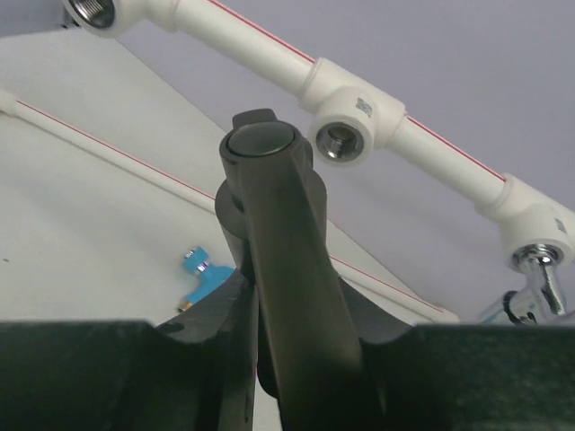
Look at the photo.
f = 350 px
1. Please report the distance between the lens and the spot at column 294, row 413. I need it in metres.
0.060
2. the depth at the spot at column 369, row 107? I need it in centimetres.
21.0
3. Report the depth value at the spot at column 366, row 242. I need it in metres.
0.710
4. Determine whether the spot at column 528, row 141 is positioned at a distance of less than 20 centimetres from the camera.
no
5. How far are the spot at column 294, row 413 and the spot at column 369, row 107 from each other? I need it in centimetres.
18.7
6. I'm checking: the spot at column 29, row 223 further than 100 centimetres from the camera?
no
